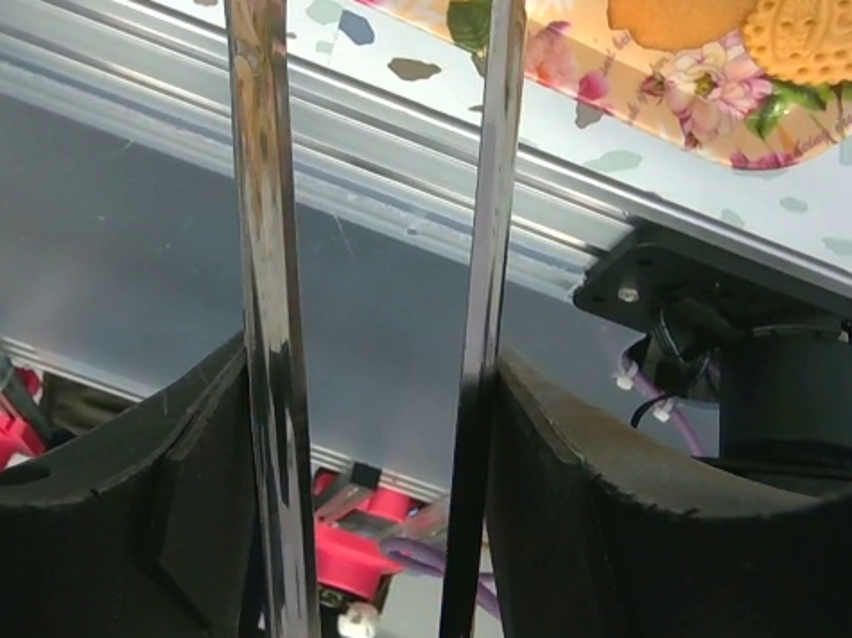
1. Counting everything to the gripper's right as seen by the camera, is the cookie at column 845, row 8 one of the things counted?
yes
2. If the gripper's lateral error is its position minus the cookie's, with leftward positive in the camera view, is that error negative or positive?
positive
